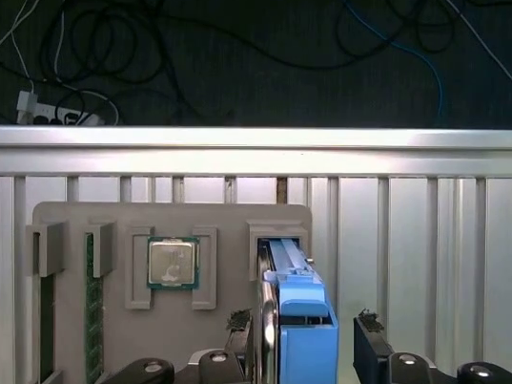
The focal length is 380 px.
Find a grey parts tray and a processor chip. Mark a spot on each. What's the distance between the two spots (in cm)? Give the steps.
Grey parts tray: pixel (146, 322), depth ≈ 27.8 cm
Processor chip: pixel (173, 255), depth ≈ 26.6 cm
Difference across the image ≈ 5.7 cm
Depth difference = 27.8 - 26.6 = 1.2 cm
Total distance = √(difference across the image² + depth difference²) = √(5.7² + 1.2²) = 5.8 cm
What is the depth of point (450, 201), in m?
0.296
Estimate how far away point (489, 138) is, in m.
0.296
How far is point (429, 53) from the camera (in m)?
1.129
